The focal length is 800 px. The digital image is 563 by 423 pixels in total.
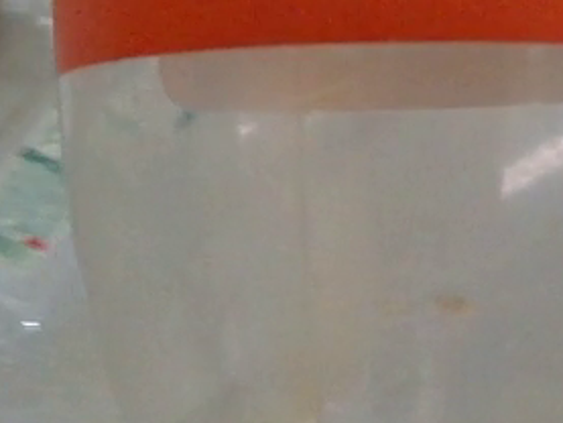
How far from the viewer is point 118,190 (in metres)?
0.07

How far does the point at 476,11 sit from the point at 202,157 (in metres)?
0.02

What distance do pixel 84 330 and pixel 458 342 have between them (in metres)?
0.28

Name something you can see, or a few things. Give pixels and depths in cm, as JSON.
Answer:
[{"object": "orange-labelled bottle", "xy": [397, 200], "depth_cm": 5.8}]

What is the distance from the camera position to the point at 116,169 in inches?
2.78

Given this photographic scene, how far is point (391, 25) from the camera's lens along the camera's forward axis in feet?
0.18

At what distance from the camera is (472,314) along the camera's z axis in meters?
0.06

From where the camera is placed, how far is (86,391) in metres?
0.31

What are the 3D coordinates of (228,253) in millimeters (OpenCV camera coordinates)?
(-4, 3, 63)

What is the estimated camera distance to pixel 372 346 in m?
0.06

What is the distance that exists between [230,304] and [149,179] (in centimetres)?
1.2

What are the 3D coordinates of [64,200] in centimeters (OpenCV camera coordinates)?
(-7.1, -0.4, 28.0)

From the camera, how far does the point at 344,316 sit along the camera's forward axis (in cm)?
6.0

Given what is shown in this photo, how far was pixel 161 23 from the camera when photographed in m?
0.06

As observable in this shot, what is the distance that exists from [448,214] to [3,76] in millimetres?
341
